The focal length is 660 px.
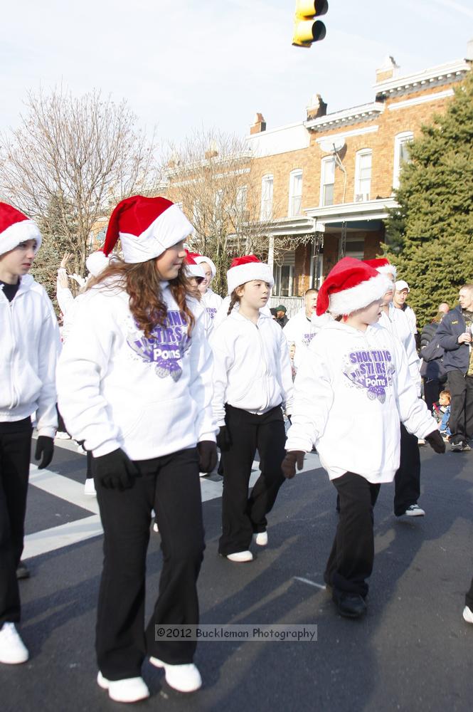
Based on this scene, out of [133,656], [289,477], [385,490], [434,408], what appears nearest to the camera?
[133,656]

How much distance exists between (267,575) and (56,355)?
199 cm

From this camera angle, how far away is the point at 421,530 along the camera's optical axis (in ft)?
17.7

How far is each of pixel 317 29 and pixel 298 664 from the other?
302 inches

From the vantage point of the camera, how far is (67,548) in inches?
190

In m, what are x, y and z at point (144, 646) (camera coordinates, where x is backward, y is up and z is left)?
(-2.89, -1.26, 0.40)

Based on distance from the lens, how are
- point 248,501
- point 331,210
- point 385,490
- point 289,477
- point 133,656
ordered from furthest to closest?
point 331,210
point 385,490
point 248,501
point 289,477
point 133,656

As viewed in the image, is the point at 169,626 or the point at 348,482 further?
the point at 348,482

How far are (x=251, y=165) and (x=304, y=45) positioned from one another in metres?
17.8

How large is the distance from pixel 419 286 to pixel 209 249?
949cm

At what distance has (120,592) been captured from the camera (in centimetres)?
281

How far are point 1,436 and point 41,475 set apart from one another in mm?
3597

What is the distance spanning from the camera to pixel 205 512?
18.9ft

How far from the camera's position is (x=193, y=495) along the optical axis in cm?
292

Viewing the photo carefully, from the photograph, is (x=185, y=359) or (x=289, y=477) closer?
(x=185, y=359)

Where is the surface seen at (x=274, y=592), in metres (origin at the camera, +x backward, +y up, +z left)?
(-4.13, -1.47, -0.24)

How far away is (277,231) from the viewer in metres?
26.5

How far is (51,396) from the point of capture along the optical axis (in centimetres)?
375

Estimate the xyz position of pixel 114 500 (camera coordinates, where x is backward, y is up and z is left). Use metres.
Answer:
(-2.80, -0.61, 0.52)

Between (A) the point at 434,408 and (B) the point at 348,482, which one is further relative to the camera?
(A) the point at 434,408

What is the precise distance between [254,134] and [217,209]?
5865 millimetres

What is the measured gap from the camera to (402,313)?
5922 mm

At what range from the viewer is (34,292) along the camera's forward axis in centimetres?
369
